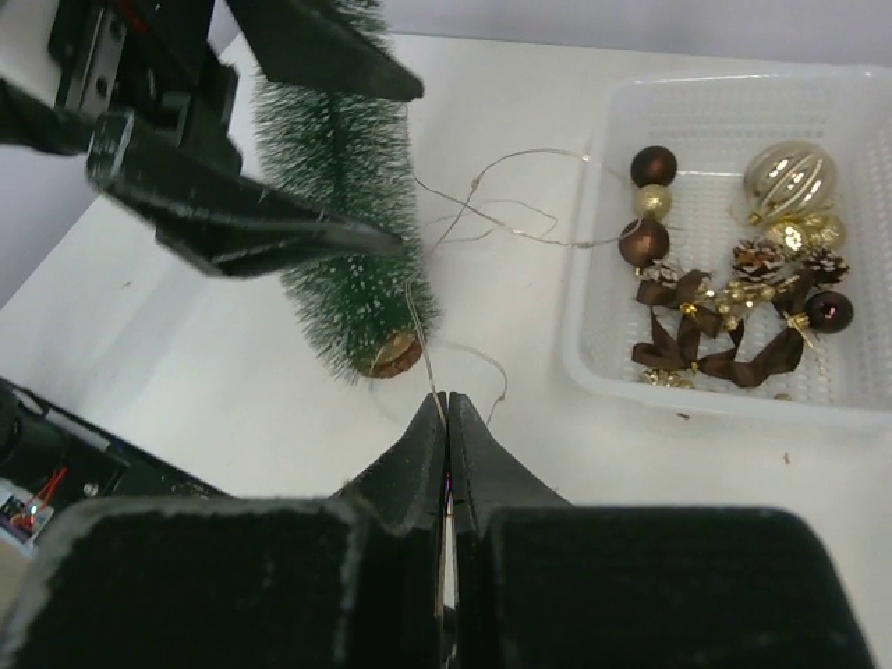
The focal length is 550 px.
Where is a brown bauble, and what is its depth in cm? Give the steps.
Position in the image: (646, 243)
Opposite edges: (621, 254), (665, 230)
Size in pixels = √((665 − 621)² + (254 − 230)²) = 50 px
Actual size ≈ 4.5 cm
Distance from the camera = focal length × actual size / size in pixels = 550 × 4.5 / 50 = 49.5 cm
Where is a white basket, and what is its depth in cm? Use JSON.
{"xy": [717, 121], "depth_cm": 54.8}
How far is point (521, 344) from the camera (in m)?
0.543
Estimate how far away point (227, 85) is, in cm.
24.0
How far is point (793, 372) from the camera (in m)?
0.465
